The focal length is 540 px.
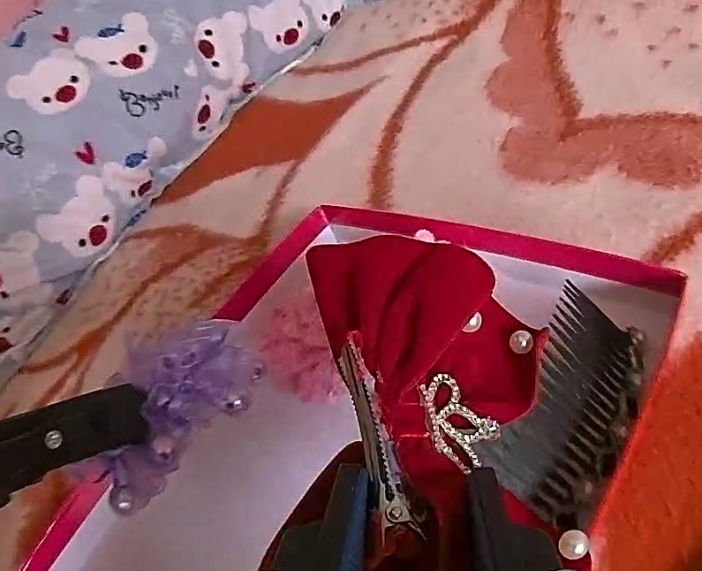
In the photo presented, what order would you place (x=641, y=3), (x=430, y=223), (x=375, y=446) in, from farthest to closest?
(x=641, y=3) > (x=430, y=223) > (x=375, y=446)

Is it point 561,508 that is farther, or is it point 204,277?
point 204,277

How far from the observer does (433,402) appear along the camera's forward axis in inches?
5.09

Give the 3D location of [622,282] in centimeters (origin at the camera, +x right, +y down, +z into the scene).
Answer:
(11.9, -0.3, 22.0)

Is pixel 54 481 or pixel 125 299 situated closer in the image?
pixel 54 481

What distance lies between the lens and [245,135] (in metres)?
0.51

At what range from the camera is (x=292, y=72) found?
0.55 metres

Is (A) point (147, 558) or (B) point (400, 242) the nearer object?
(B) point (400, 242)

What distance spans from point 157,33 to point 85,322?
0.869 feet

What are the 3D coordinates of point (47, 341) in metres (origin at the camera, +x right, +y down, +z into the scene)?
(-0.260, 0.041, 0.411)

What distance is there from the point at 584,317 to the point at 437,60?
294 millimetres

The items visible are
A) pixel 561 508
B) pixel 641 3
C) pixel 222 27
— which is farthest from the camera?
pixel 222 27

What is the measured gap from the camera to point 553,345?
0.21 m

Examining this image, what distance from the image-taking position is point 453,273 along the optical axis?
0.15 m

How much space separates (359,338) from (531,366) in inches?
1.84

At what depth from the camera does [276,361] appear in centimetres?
27.5

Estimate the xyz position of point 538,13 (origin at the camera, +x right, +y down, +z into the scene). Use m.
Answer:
(0.146, -0.228, 0.391)

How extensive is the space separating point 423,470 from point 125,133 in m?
0.42

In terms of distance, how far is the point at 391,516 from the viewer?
0.354 ft

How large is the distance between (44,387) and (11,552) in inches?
5.59

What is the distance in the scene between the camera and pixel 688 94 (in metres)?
0.29

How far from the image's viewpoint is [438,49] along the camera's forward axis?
0.44 m

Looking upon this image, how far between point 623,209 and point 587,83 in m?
0.12
